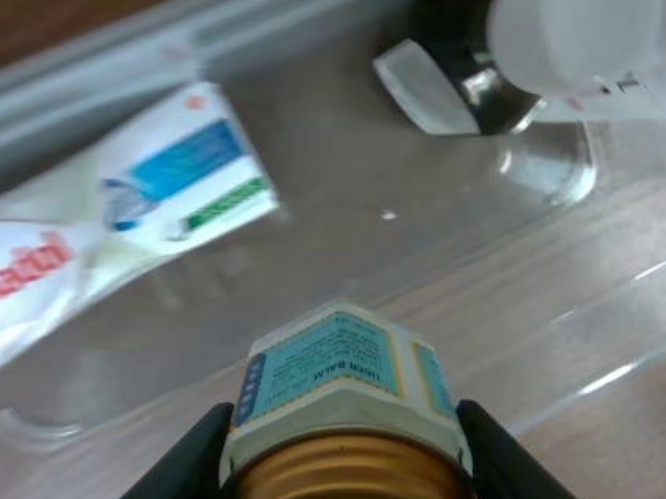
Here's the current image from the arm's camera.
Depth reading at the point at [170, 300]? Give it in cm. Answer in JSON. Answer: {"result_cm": 22.0}
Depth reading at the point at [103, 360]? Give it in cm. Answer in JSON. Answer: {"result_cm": 22.2}
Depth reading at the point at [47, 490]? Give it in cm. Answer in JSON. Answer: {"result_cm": 23.3}
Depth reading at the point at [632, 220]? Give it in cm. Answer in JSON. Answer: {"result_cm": 24.8}
